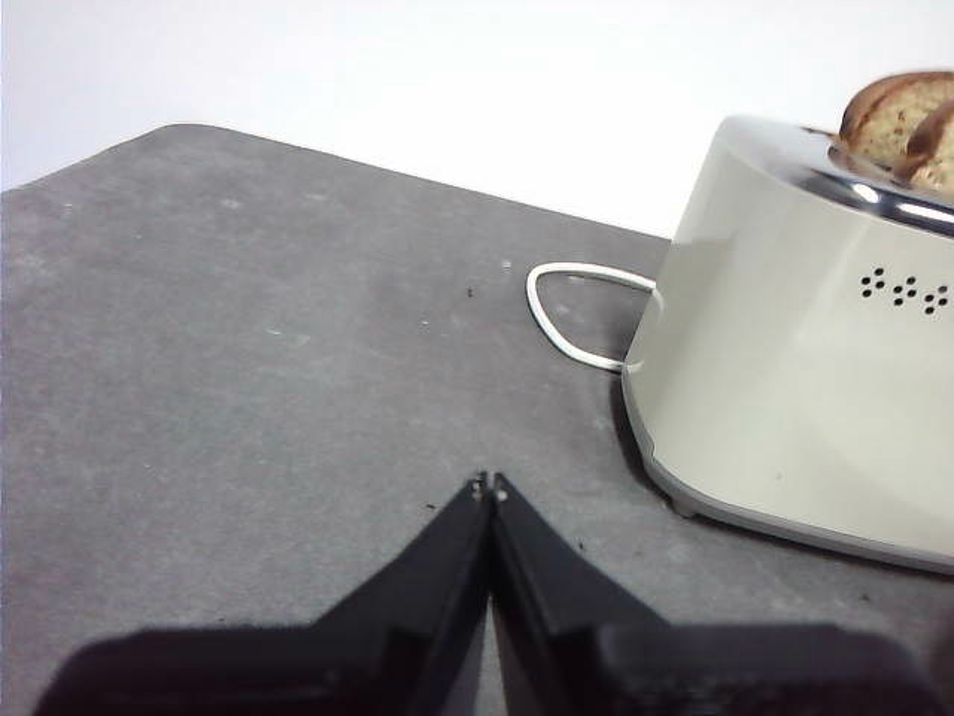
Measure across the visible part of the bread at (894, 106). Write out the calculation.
Actual span ≈ 3.1 cm
Edges: (869, 85), (917, 125)
Span in the image = √((917 - 869)² + (125 - 85)²) = 62 px
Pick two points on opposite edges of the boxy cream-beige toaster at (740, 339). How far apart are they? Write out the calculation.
Actual span ≈ 20.1 cm
Edges: (740, 118), (740, 525)
Span in the image = 525 - 118 = 407 px
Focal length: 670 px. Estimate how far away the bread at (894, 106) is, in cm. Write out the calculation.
Depth = focal length · actual span / span in the image = 670 · 3.1 / 62 = 33.5 cm
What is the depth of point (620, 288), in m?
0.608
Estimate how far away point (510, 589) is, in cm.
9.6
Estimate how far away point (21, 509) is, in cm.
25.8
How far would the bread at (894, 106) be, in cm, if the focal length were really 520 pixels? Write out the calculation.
Depth = focal length · actual span / span in the image = 520 · 3.1 / 62 = 26.0 cm
